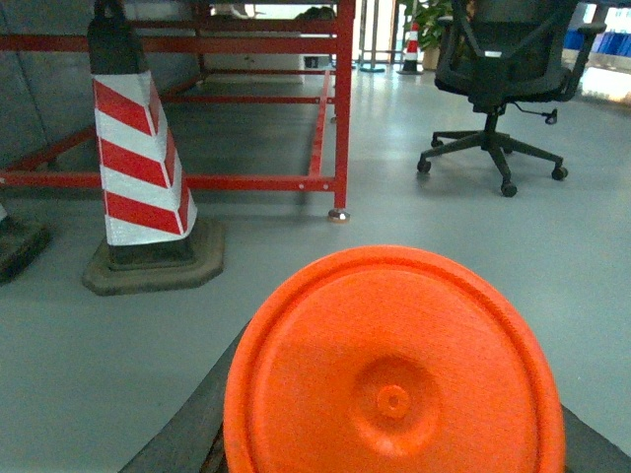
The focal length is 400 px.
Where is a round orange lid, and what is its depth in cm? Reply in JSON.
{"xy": [386, 362], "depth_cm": 6.2}
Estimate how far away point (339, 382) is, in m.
0.06
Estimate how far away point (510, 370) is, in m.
0.06
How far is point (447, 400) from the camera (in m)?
0.06
